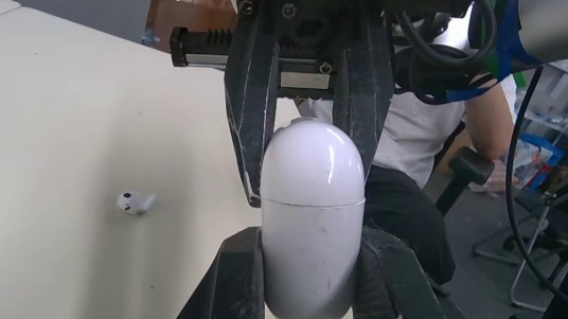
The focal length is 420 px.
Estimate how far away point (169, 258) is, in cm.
24.8
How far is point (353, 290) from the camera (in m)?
0.083
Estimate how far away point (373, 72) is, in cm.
12.9
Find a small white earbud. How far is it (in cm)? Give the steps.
Location: (129, 200)
Opposite edges: (117, 200), (150, 205)
Size in the image = sqrt((150 - 117)**2 + (205 - 200)**2) = 33 px
Actual size ~ 2.1 cm
Depth = focal length * actual size / size in the image = 420 * 2.1 / 33 = 26.7 cm
